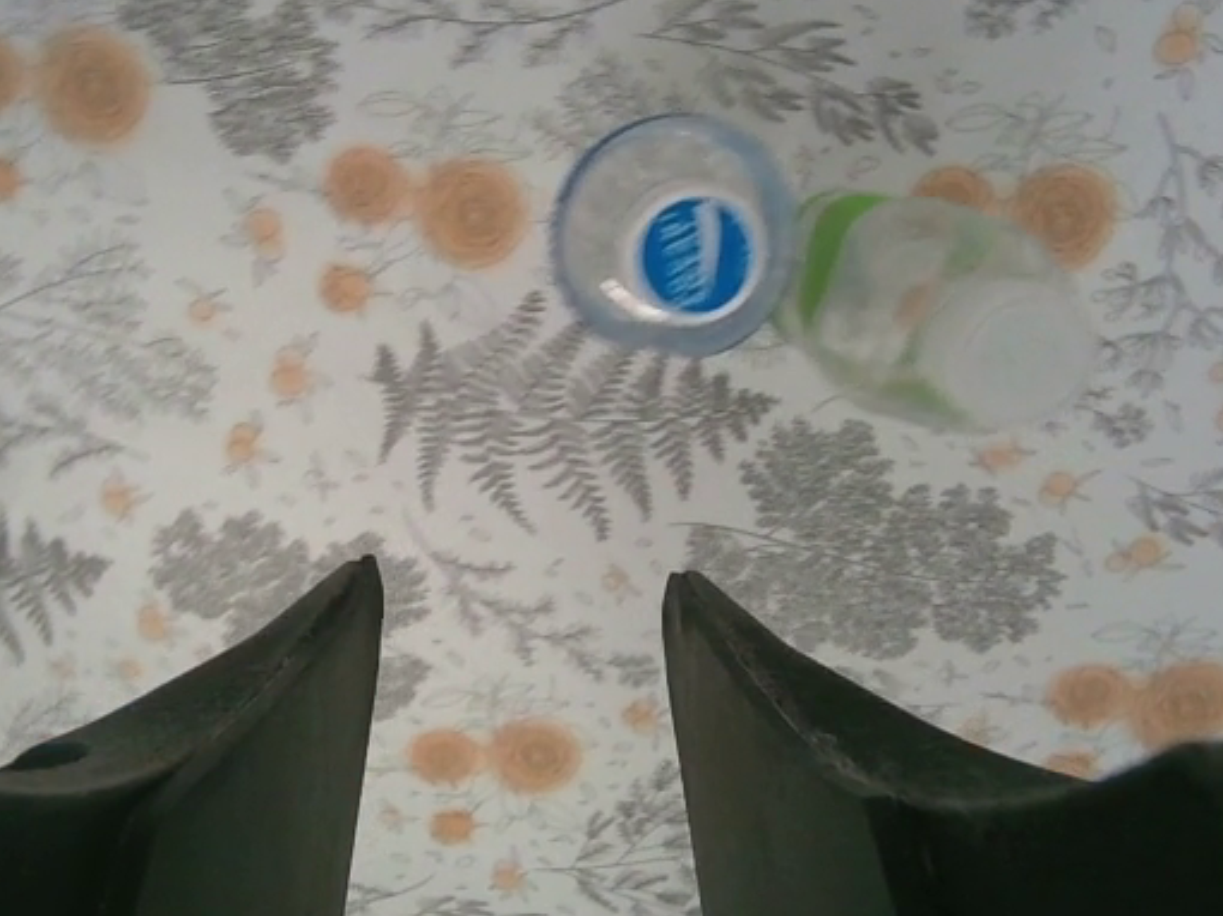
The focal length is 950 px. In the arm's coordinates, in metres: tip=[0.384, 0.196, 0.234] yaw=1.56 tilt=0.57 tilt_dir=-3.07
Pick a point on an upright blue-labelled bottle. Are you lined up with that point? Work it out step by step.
Upright blue-labelled bottle: pixel (675, 255)
Going straight down, the gripper lands at: (561, 337)
Error right in the picture ≈ 0.029 m
Error up in the picture ≈ 0.045 m
Picture right, in the arm's axes = (cos(yaw), sin(yaw)) = (cos(1.56), sin(1.56)) = (0.011, 1.000)
Picture up, in the arm's axes = (-sin(yaw), cos(yaw)) = (-1.000, 0.011)
Move = error right × picture right + error up × picture up = 0.029 × (0.011, 1.000) + 0.045 × (-1.000, 0.011) = (-0.045, 0.029) m
New position = tip + move = (0.384, 0.196) + (-0.045, 0.029) = (0.339, 0.225) m
Length of the move = √((-0.045)² + 0.029²) = 0.054 m
Lined up (within 0.02 m)? 0.054 ≥ 0.02, so no
